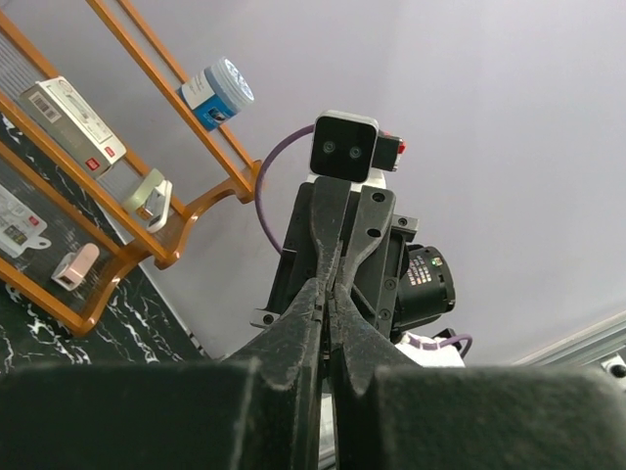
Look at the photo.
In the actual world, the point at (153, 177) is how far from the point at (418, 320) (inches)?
About 16.8 in apart.
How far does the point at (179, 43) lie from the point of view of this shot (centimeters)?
That's 73.6 cm.
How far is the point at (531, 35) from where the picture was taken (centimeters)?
About 64.9 cm from the camera.
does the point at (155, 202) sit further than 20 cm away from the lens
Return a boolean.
True
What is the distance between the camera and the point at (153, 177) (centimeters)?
Estimated at 59.4 cm.
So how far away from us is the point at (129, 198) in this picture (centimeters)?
53.3 cm, roughly.
